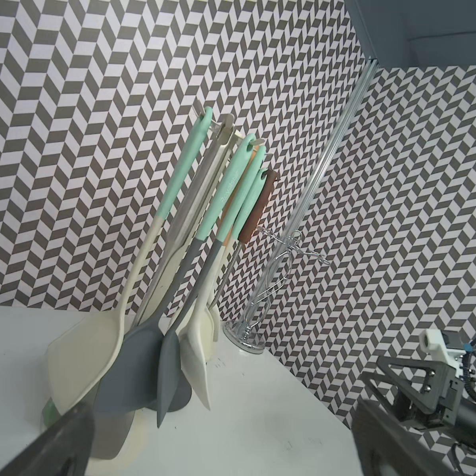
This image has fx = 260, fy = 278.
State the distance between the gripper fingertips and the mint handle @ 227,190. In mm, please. Roughly 220 mm.
